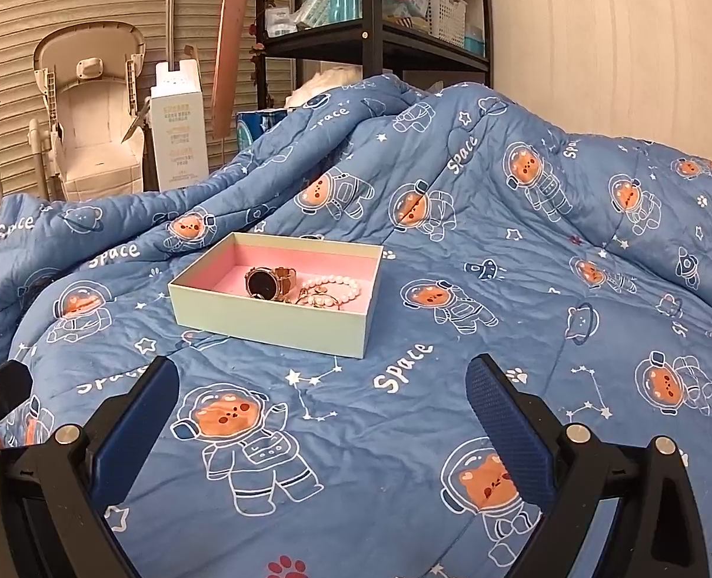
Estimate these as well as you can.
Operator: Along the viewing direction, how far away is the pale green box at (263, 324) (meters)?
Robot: About 0.326 m.
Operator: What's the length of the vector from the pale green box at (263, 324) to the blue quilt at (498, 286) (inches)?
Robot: About 11.6 in.
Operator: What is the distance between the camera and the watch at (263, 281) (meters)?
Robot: About 0.389 m.
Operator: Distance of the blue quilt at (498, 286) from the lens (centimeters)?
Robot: About 44.0 cm.
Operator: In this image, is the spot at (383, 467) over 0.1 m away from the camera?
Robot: Yes.
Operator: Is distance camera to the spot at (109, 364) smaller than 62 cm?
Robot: Yes.
